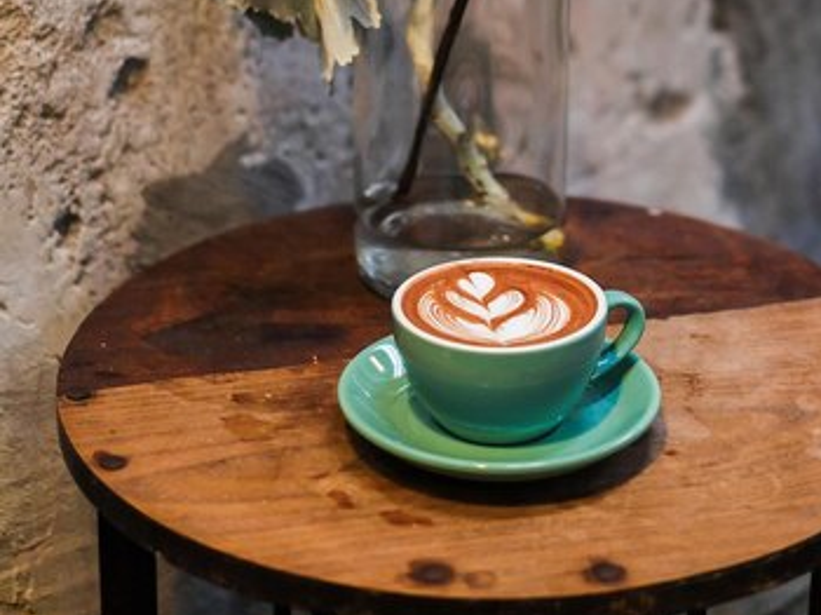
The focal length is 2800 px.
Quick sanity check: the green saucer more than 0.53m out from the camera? Yep
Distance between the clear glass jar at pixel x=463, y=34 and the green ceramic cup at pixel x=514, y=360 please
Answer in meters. 0.29m
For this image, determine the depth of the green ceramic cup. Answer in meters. 1.25m
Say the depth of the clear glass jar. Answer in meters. 1.51m
